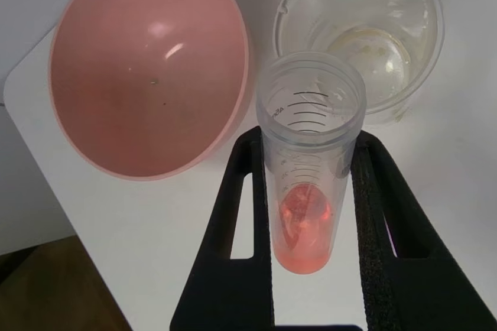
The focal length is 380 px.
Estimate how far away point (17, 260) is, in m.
1.095
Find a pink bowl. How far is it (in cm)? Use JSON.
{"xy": [147, 64], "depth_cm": 31.4}
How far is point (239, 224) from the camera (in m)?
0.315
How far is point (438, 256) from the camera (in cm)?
7.8
